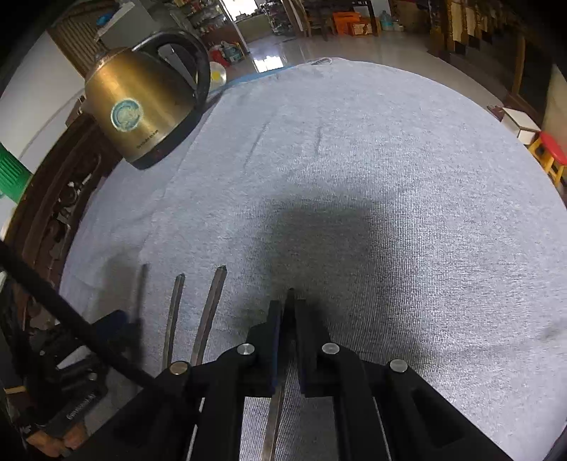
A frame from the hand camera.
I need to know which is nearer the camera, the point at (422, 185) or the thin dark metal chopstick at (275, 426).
thin dark metal chopstick at (275, 426)
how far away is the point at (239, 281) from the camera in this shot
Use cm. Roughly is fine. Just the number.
14
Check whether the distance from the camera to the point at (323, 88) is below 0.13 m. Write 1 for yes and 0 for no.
0
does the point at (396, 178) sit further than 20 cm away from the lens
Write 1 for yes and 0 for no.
0
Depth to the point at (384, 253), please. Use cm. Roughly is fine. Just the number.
12
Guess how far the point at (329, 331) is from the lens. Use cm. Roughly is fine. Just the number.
11
